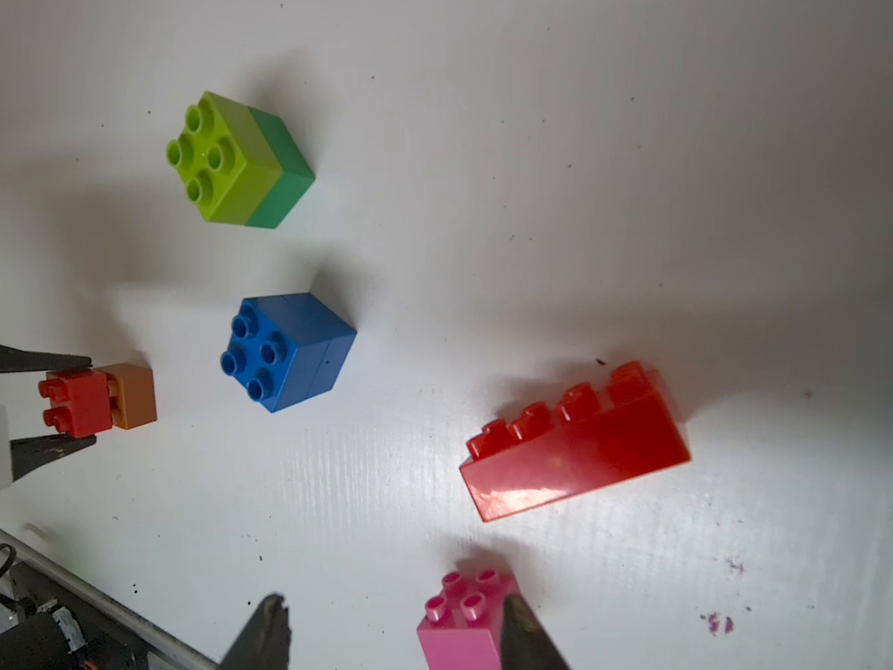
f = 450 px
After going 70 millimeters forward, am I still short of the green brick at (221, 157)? Yep
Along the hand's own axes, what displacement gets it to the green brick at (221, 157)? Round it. The fingertips will meet the green brick at (221, 157) after a gripper-frame move of 0.06 meters to the left, 0.08 meters up and 0.11 meters forward.
